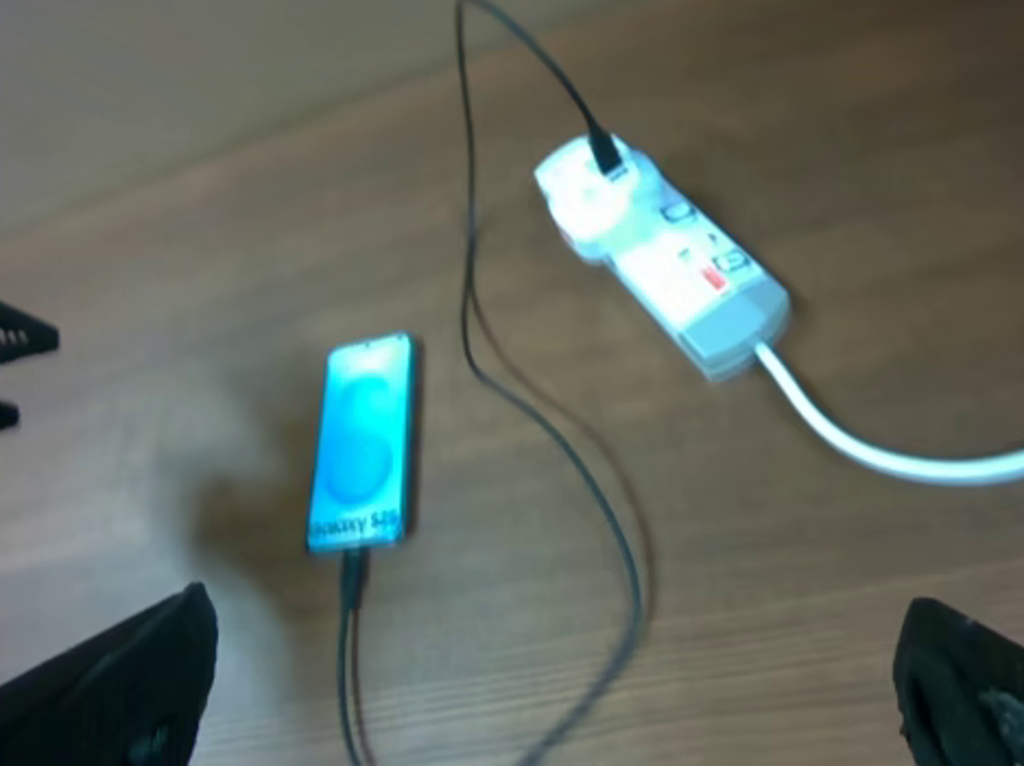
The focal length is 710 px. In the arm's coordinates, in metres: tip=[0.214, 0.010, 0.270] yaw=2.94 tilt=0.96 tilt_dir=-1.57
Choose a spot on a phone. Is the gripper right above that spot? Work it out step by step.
Phone: pixel (356, 518)
Spot straight below the gripper: (725, 725)
Error right in the picture: about -0.211 m
Error up in the picture: about 0.115 m
Picture right, in the arm's axes = (cos(yaw), sin(yaw)) = (cos(2.94), sin(2.94)) = (-0.980, 0.200)
Picture up, in the arm's axes = (-sin(yaw), cos(yaw)) = (-0.200, -0.980)
Move = error right * picture right + error up * picture up = -0.211 * (-0.980, 0.200) + 0.115 * (-0.200, -0.980) = (0.184, -0.155) m
New position = tip + move = (0.214, 0.010) + (0.184, -0.155) = (0.398, -0.145) m
Distance to move = sqrt(0.184^2 + (-0.155)^2) = 0.241 m
Lined up (within 0.02 m)? 0.241 >= 0.02, so no
